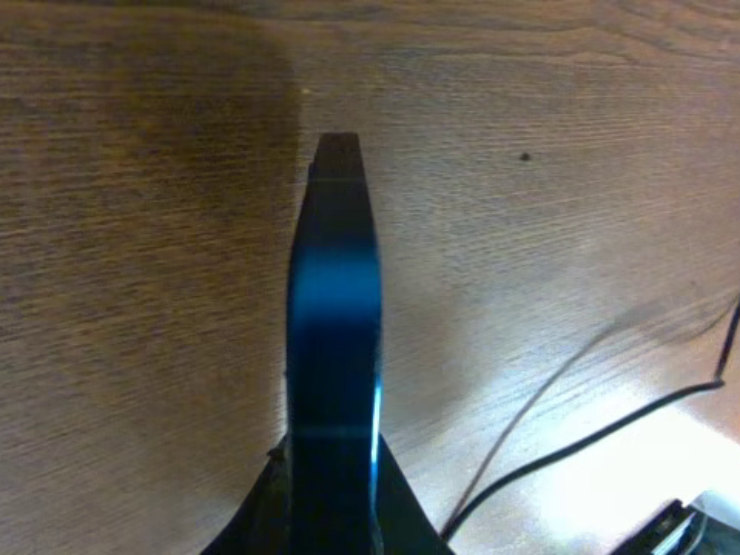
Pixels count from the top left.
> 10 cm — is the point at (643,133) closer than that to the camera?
no
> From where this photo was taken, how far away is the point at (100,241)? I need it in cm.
Roughly 9.5 cm from the viewpoint.
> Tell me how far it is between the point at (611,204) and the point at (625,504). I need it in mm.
Somewhere around 367 mm.
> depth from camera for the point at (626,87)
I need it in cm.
17.9 cm.
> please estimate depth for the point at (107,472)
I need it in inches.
It's roughly 4.6 in from the lens.
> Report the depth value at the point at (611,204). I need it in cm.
It's 20.7 cm away.
